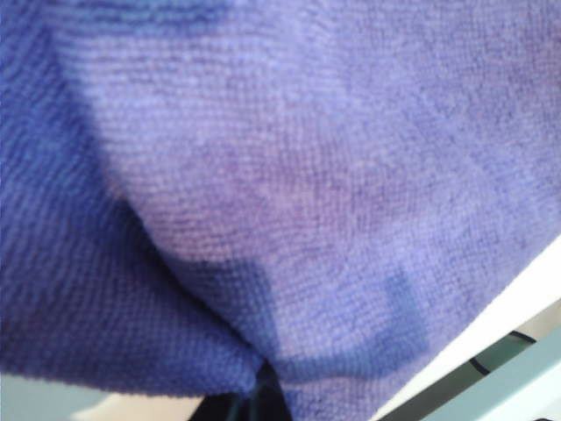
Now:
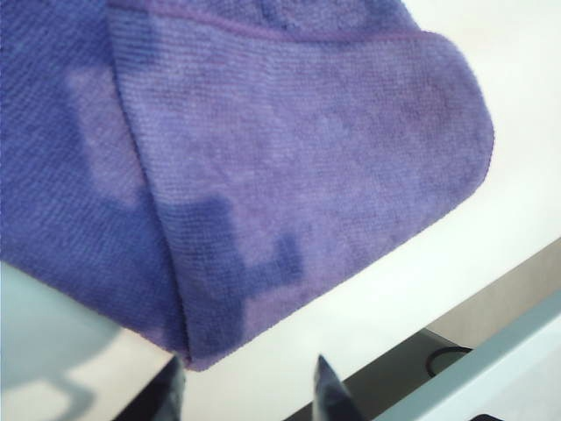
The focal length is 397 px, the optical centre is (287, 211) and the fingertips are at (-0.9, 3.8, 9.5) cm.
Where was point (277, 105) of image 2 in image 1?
[347, 78]
